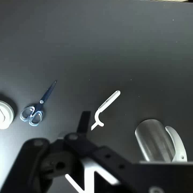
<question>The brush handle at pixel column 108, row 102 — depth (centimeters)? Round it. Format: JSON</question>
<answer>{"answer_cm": 58}</answer>
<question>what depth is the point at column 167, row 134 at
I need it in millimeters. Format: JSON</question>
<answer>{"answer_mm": 549}</answer>
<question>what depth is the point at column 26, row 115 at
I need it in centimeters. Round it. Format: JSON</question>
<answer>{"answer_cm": 61}</answer>
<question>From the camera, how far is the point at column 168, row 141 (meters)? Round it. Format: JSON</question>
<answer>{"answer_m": 0.52}</answer>
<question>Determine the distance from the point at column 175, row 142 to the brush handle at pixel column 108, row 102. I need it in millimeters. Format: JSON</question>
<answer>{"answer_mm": 218}</answer>
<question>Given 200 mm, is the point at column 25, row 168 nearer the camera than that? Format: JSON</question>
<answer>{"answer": true}</answer>
